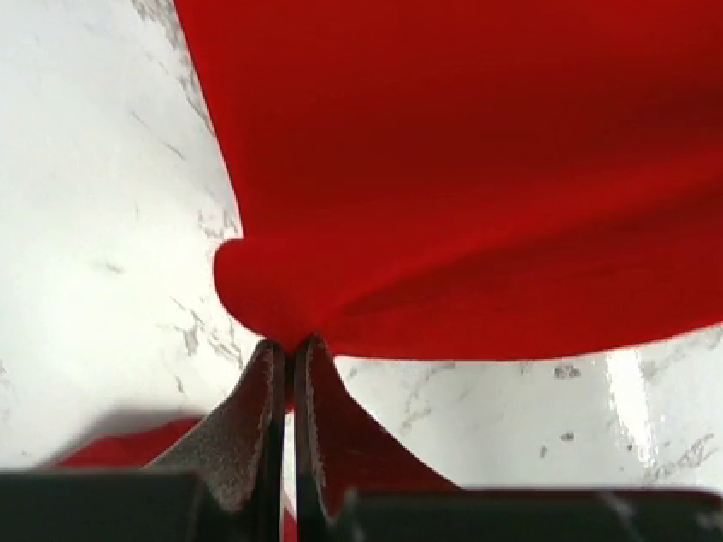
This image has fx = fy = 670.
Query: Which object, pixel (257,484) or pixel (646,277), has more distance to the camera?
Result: pixel (646,277)
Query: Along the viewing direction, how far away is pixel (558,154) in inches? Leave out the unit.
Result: 8.6
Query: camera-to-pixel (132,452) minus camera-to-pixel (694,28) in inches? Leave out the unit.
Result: 1.7
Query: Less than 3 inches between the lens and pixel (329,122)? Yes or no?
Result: No
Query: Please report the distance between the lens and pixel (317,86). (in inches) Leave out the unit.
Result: 7.9
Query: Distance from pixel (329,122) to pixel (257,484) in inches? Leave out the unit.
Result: 5.9
